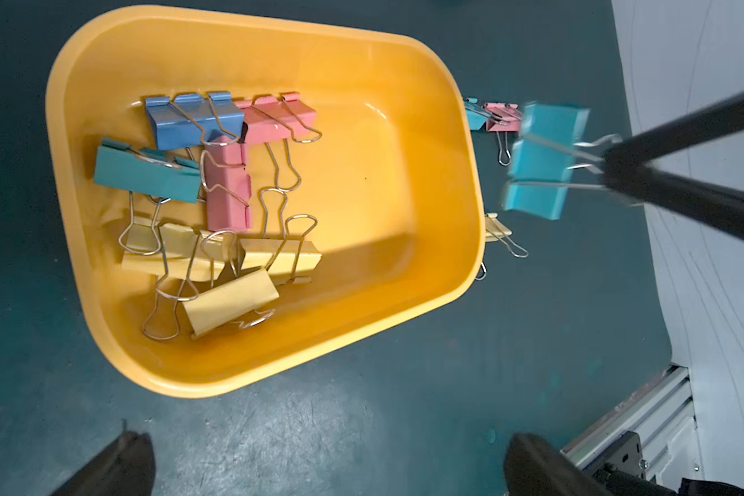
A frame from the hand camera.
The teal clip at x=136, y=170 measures 22 millimetres across.
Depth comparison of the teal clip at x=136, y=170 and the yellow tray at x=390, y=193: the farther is the yellow tray.
